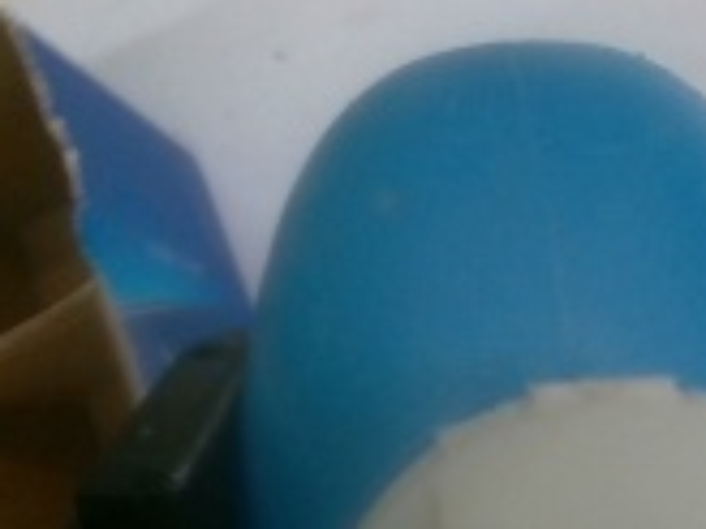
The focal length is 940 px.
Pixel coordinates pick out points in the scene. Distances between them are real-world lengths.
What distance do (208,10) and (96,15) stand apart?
0.189 ft

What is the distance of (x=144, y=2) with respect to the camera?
0.49 meters

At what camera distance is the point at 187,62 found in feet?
1.56

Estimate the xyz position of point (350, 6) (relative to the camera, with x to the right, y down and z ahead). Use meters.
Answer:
(0.000, -0.122, 0.462)

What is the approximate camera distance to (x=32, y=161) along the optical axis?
41.5 cm

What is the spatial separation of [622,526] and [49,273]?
0.45 metres

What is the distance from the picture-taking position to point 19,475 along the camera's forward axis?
0.38m

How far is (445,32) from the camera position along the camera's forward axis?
1.476 feet

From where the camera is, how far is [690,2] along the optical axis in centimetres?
42.7

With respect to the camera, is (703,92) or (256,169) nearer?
(703,92)

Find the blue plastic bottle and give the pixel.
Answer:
(544,251)

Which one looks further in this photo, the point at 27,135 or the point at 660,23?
the point at 660,23

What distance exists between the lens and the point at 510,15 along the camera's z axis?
0.45 metres

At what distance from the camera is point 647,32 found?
0.43 metres

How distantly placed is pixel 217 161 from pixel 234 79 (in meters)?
0.04

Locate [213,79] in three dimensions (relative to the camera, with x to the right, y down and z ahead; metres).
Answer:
(-0.066, -0.088, 0.472)

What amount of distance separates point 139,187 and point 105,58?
15.0cm

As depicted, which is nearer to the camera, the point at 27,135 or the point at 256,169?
the point at 27,135
